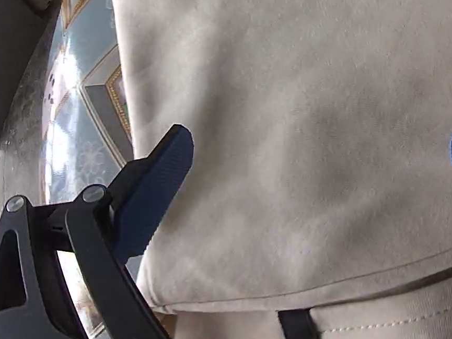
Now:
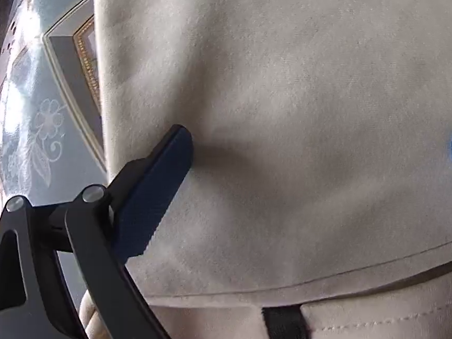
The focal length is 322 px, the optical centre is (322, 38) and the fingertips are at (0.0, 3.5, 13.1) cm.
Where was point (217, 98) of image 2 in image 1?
[229, 128]
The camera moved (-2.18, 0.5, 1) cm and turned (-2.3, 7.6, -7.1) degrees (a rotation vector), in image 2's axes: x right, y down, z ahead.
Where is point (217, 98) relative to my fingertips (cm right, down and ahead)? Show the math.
Same point in image 1: (229, 128)
Lens distortion: small
Corrected for the turn = (229, 128) rotated by (2.3, -7.6, 7.1) degrees = (172, 103)
Shift in x = 172 - 217 = -45 px
Pixels from centre = 172 - 322 = -150 px
Depth = (focal length * move right - pixels from centre * move ahead) / shift = (322 * (-2.18) - (-150) * 1) / (-45) = (-701.96 - (-150)) / (-45) = -551.96 / (-45) = 12.3 cm
Right of the camera ≈ -4.2 cm
Down from the camera ≈ 2.4 cm
From the fingertips = (right, down, depth) - fingertips = (-4.2, 2.4, 12.3) - (0.0, 3.5, 13.1) = (-4.2, -1.1, -0.8) cm
If I closed now, would that point be between the fingertips? maybe
